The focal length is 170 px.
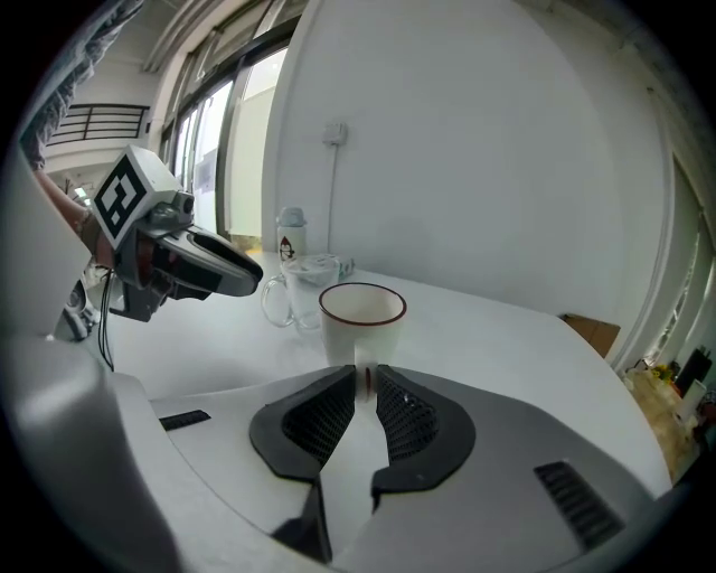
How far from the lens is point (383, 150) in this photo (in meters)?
0.494

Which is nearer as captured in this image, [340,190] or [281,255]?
[281,255]

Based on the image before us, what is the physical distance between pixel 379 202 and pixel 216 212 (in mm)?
1603

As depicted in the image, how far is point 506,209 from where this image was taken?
0.434 meters

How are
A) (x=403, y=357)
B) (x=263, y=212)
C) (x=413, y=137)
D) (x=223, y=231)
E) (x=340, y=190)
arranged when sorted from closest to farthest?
(x=403, y=357)
(x=413, y=137)
(x=340, y=190)
(x=263, y=212)
(x=223, y=231)

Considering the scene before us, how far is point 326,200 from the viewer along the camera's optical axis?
620mm

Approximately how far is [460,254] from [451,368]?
447 mm

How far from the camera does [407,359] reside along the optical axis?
0.226 m

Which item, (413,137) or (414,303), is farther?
(413,137)

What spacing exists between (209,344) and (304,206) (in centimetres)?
62.3

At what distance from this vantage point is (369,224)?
1.968 feet

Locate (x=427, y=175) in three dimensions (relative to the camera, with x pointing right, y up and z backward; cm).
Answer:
(21.5, 36.5, -48.2)

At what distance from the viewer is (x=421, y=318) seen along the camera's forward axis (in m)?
0.322

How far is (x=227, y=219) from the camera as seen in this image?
4.242ft

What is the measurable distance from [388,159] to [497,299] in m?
0.640

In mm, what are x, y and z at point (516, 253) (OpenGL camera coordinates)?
(536, 111, -466)

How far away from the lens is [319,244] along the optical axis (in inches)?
27.28

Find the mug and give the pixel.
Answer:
(360, 323)
